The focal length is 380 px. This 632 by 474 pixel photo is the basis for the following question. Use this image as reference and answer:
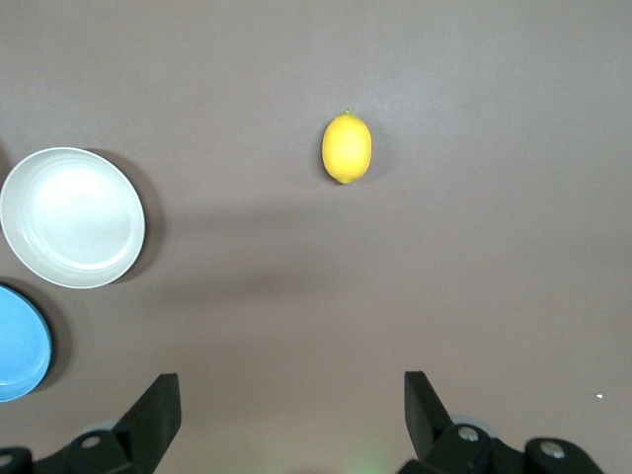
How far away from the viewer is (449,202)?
1.786 feet

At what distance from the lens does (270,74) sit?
50.8 cm

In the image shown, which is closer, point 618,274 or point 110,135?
point 110,135

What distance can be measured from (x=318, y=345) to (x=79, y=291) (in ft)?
1.223

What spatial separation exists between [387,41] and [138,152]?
0.370 metres

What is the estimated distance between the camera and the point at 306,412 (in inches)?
24.36

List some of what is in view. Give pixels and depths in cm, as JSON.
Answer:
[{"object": "lemon", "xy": [347, 148], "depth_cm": 47.1}]

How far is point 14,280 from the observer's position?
572 millimetres

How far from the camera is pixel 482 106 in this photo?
51.6 cm

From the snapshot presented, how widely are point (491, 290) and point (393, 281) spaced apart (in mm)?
149

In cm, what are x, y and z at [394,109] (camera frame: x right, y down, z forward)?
(10.3, -17.6, 51.7)

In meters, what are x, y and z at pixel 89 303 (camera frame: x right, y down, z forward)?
(-0.350, 0.099, 0.579)

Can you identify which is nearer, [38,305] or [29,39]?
[29,39]

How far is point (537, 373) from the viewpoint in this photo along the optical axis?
0.603 metres

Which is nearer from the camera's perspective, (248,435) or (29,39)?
(29,39)

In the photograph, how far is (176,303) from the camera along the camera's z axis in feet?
1.898

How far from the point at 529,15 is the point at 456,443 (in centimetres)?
57.2

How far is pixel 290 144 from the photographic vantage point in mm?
528
